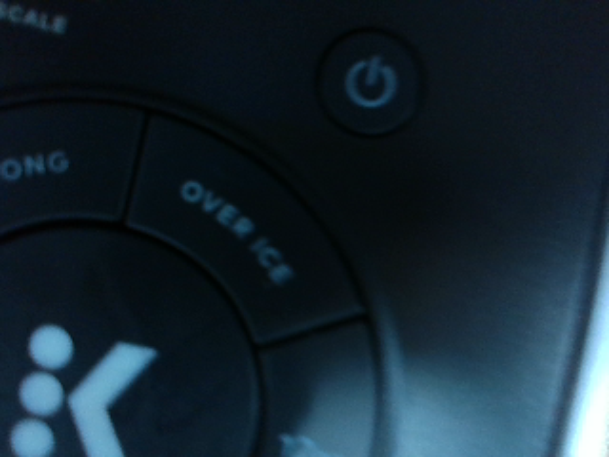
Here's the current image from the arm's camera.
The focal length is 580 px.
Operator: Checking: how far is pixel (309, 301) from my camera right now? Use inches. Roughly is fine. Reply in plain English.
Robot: Approximately 3 inches.
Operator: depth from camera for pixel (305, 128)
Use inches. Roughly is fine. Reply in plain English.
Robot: 3 inches.
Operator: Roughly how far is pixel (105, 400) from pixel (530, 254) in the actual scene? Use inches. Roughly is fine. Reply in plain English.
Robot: 2 inches
